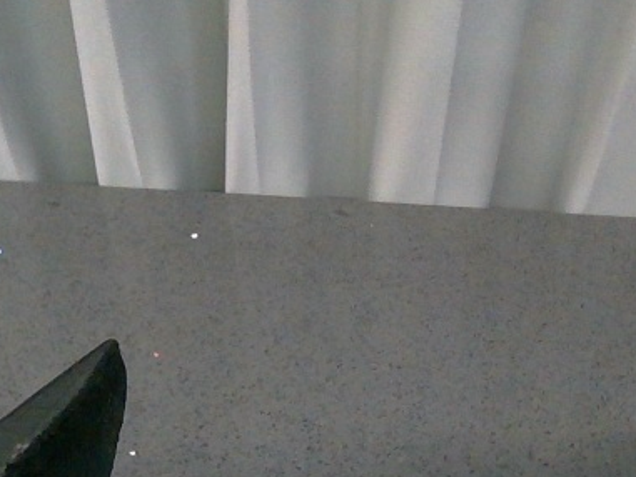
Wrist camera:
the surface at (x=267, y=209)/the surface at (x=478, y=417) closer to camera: The surface at (x=478, y=417).
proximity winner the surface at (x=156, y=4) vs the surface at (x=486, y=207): The surface at (x=156, y=4).
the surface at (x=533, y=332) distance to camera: 51.7 centimetres.
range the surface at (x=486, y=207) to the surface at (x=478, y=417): 30.2 centimetres.
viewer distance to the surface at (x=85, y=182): 74.1 centimetres.
